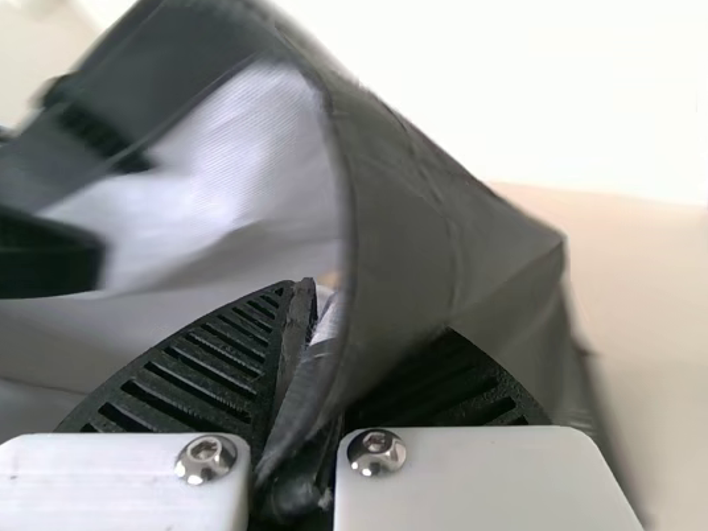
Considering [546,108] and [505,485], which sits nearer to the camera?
[505,485]

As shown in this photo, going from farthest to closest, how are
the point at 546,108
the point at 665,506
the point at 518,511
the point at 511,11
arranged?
the point at 546,108 → the point at 511,11 → the point at 665,506 → the point at 518,511

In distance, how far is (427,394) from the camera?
8.4 cm

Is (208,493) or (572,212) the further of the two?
(572,212)

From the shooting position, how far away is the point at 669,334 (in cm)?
45.1

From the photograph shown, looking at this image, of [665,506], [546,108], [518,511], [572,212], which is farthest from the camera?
[572,212]

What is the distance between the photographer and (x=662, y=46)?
39.7 centimetres

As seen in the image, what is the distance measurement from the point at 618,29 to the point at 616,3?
0.075 feet

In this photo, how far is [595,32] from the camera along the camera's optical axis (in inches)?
16.36

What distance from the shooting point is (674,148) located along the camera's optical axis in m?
0.465

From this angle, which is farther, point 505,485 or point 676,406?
point 676,406

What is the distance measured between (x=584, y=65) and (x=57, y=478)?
0.492 m

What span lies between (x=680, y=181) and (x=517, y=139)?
0.536 ft

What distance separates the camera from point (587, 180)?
553 mm

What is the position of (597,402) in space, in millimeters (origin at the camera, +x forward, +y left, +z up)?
(440, -208, -117)

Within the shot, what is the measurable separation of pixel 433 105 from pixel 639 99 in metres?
0.214

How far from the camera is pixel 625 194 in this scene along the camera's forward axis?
54.1cm

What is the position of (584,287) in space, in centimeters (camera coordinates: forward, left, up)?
(51.2, -22.9, -2.2)

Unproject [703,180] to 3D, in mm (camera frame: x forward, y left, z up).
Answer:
(476, -327, 80)

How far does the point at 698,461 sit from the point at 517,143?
343 millimetres

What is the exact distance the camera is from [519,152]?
1.879 ft

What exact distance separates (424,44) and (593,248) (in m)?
0.272

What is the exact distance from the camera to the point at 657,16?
38.1 cm
